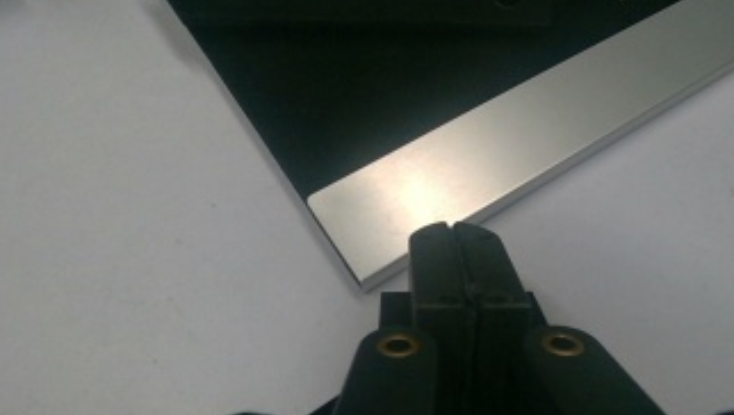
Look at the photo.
> depth of the spot at pixel [37, 384]
11.6 centimetres
> Where along the depth axis is the spot at pixel [728, 265], counting from the camera?
11.4 centimetres
> What is the distance between the spot at pixel [103, 336] and the spot at pixel [728, 265], measured point to point?
15.2 centimetres
